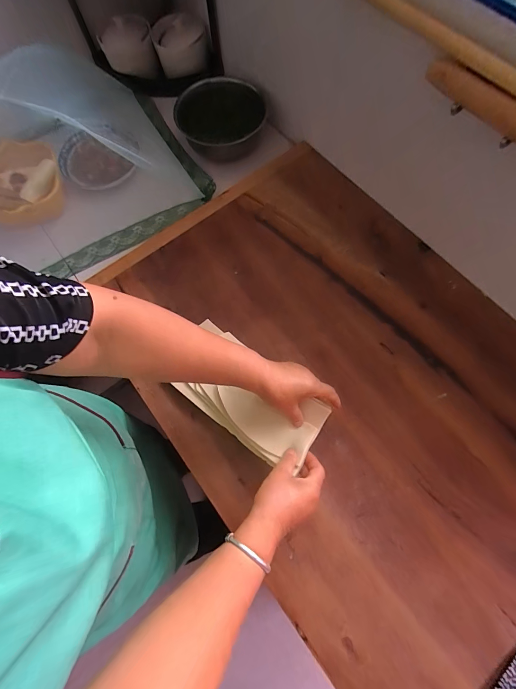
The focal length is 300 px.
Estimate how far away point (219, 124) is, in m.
0.654
